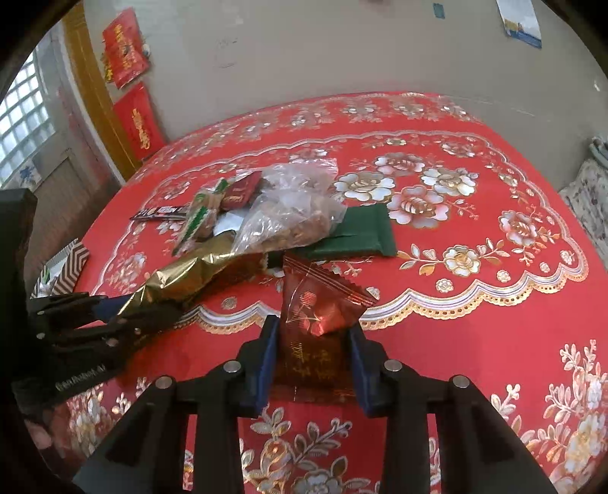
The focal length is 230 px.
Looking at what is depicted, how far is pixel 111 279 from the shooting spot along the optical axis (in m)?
0.214

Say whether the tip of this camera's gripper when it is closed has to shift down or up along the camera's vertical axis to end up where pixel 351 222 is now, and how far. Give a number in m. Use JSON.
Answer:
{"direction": "up", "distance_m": 0.067}

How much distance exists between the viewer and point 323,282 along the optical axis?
10.8cm

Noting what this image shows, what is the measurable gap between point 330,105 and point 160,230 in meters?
0.424

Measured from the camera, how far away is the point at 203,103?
0.511 m

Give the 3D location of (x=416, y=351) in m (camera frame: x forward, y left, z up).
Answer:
(0.116, -0.060, -0.051)

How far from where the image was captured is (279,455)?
9.3 cm

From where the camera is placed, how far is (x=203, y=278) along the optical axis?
0.151m

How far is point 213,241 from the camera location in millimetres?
160

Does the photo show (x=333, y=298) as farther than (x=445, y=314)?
No

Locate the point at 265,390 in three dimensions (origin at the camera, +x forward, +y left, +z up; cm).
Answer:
(7.2, 1.6, -4.5)

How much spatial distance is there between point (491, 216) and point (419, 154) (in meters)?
0.123

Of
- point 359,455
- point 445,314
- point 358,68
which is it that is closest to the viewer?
point 359,455

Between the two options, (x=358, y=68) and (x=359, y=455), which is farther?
(x=358, y=68)

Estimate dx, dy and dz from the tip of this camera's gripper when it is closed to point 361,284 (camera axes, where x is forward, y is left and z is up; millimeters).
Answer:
(22, -33, 22)

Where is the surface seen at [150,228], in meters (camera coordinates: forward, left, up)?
(0.255, 0.210, 0.043)

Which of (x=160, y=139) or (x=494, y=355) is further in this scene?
(x=160, y=139)

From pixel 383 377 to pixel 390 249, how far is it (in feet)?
0.341

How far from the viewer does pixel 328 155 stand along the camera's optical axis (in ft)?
0.888

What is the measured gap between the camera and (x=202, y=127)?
57.1 centimetres

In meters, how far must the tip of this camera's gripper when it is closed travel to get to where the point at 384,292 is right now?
0.052

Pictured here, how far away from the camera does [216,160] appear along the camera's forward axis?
34.3 centimetres

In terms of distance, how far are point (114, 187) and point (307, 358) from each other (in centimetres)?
91.2

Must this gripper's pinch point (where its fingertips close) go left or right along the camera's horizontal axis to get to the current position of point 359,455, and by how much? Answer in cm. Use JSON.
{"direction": "right", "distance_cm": 2.4}

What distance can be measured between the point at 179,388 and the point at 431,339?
0.422 ft

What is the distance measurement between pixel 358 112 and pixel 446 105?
221 mm

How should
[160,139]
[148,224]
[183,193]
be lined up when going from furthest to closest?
[160,139]
[183,193]
[148,224]
